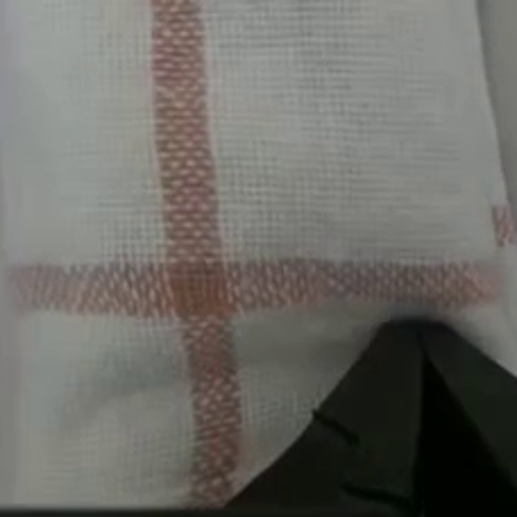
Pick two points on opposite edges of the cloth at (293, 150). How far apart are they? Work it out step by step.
True span ~ 8.2 cm
Edge pixels: (6, 163), (495, 141)
Apparent span = sqrt((495 - 6)**2 + (163 - 141)**2) = 489 px
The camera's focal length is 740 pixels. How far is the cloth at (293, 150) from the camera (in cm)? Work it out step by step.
Distance from the camera = focal length * true span / apparent span = 740 * 8.2 / 489 = 12.4 cm
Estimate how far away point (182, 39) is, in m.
0.117
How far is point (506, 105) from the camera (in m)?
0.122
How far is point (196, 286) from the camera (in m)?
0.116
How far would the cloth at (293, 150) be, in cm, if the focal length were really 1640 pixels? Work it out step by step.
Distance from the camera = focal length * true span / apparent span = 1640 * 8.2 / 489 = 27.5 cm
